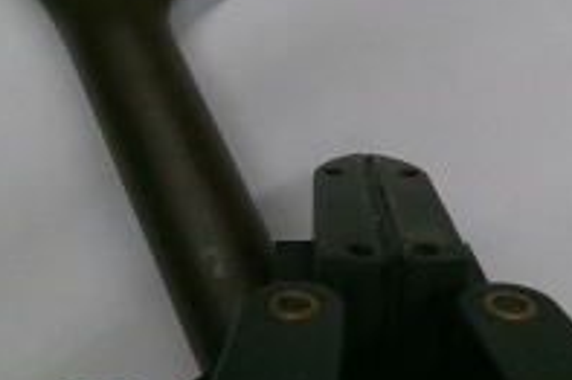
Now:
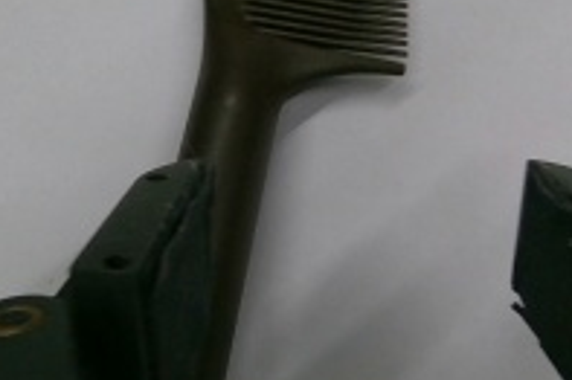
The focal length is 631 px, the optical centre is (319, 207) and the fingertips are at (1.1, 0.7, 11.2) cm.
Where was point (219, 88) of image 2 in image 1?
[98, 30]
